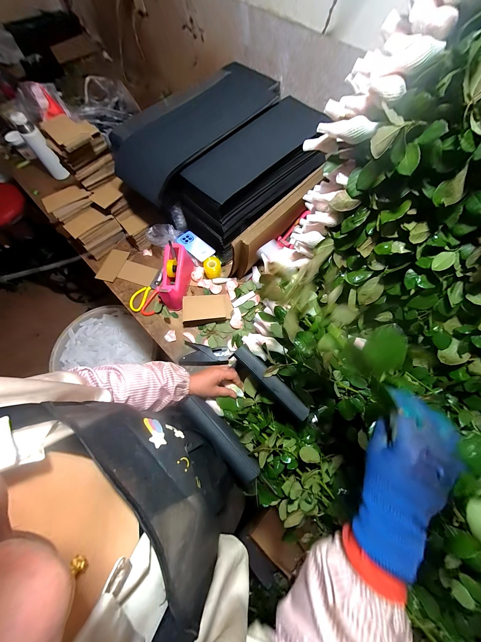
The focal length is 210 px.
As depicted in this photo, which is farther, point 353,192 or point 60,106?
point 60,106

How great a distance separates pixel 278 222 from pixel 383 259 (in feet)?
1.04

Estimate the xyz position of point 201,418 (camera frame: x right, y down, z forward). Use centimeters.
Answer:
(-8.8, 22.1, 47.2)

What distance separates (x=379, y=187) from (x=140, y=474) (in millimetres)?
599

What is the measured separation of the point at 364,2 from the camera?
0.57 m

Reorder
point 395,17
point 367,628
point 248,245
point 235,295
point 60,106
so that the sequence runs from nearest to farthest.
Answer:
point 367,628
point 395,17
point 248,245
point 235,295
point 60,106

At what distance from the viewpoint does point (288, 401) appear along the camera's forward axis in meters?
0.47

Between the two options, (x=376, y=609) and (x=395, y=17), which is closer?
(x=376, y=609)

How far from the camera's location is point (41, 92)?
0.81 m

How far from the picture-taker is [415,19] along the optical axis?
0.28m

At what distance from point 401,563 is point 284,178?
2.885 feet

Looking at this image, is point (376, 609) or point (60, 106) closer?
point (376, 609)

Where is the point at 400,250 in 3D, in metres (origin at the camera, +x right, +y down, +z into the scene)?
(0.334, -0.147, 0.437)

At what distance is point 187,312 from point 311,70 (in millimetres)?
895

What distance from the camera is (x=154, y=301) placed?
736 mm

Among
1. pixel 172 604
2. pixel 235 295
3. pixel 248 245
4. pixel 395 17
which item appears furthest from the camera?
pixel 235 295

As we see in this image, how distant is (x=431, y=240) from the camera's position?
16.16 inches

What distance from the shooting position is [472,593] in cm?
43.5

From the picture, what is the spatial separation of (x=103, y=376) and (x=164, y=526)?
0.960 ft

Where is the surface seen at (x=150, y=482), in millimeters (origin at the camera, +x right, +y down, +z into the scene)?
(-104, 186, 241)

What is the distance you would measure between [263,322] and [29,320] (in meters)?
2.01

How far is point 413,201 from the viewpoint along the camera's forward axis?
40.0cm

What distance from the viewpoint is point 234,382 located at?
0.55 metres
